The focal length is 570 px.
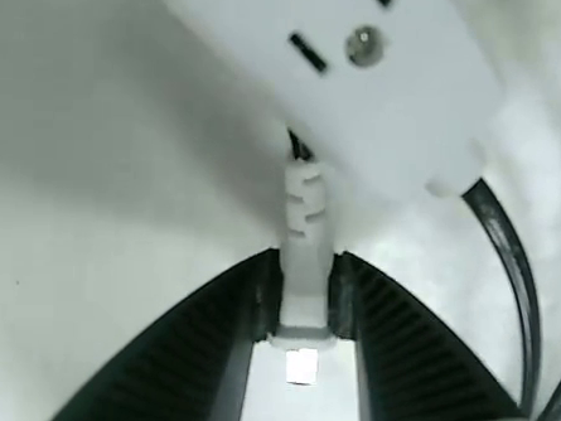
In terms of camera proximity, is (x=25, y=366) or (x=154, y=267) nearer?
(x=154, y=267)

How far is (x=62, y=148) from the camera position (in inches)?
4.75

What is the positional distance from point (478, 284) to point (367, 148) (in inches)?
2.54

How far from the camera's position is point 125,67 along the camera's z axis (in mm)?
108

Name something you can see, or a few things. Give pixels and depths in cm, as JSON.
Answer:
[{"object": "white plug", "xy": [301, 194], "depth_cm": 10.9}, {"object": "white outlet socket", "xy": [334, 42], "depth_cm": 7.4}]

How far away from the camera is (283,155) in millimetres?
116

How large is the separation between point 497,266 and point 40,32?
10.5cm

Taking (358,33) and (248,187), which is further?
(248,187)

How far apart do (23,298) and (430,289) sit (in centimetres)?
10.1

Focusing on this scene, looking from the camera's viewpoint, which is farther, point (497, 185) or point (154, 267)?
point (154, 267)

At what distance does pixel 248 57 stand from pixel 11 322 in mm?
116

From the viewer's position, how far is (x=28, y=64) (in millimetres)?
110

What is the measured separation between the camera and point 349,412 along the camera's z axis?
16.5 cm

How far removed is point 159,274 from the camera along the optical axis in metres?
0.14

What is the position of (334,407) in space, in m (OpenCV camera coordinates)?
(0.015, 0.056, 0.164)

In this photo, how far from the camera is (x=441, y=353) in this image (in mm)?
95

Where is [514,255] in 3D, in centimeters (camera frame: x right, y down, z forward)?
(4.6, 0.9, 11.2)

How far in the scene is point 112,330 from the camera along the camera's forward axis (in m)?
0.15
